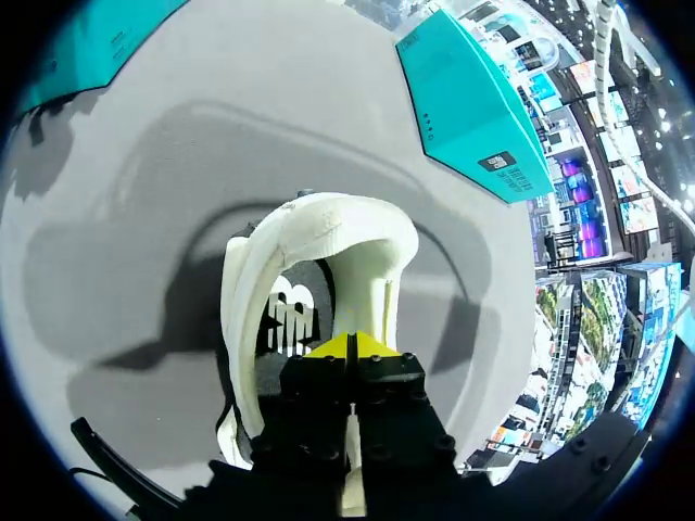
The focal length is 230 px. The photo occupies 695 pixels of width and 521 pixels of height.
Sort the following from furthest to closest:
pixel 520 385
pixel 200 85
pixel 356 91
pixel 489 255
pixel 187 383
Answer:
pixel 520 385 → pixel 489 255 → pixel 356 91 → pixel 200 85 → pixel 187 383

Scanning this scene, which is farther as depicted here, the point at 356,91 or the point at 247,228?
the point at 356,91

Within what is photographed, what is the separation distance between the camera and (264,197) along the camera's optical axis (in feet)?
0.559

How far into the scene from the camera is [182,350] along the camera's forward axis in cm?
12.0

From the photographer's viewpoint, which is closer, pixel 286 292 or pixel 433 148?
pixel 286 292

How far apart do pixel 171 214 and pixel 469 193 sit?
413 millimetres

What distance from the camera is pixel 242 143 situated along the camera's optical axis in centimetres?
16.3

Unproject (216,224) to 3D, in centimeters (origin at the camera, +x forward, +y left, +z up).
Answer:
(14.7, 10.0, 2.0)

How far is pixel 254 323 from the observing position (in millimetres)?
77

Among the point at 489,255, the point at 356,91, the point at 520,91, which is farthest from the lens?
the point at 520,91

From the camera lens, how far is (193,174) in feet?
0.456

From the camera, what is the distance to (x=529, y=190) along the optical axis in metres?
0.386

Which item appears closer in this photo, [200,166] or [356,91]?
[200,166]

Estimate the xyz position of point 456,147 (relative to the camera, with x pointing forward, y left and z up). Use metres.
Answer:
(0.267, -0.141, 0.140)

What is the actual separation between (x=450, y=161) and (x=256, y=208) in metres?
0.280

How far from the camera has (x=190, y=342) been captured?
124mm

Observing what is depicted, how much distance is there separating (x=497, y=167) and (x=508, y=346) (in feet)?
1.297

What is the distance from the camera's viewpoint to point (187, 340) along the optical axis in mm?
123

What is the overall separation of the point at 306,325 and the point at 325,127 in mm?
188

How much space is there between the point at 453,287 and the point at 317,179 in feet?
0.731

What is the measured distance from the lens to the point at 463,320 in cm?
29.8

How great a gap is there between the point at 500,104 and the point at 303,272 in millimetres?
274

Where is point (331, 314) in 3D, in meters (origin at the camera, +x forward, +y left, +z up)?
(0.130, 0.012, -0.037)
